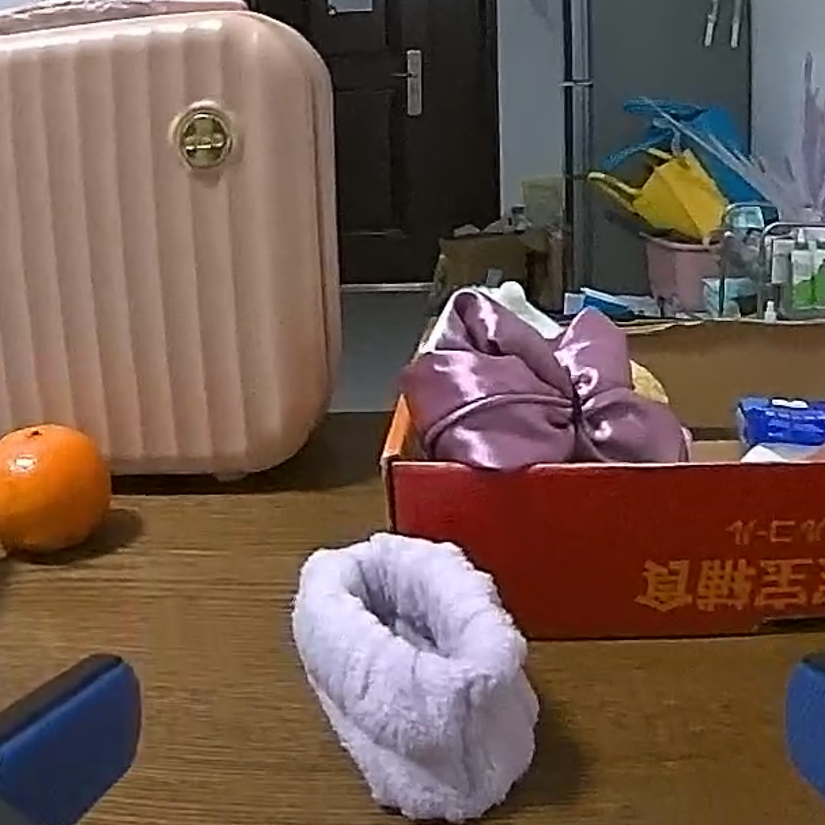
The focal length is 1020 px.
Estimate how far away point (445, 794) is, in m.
0.266
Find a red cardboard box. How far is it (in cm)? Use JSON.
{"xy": [799, 552], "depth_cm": 35.0}
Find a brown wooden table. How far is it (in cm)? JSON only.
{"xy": [201, 593], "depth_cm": 40.8}
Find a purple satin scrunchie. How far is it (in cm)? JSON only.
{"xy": [541, 396], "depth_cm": 35.3}
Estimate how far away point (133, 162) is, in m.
0.454
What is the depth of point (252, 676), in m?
0.348
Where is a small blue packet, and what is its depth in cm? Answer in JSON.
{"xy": [786, 416], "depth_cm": 52.0}
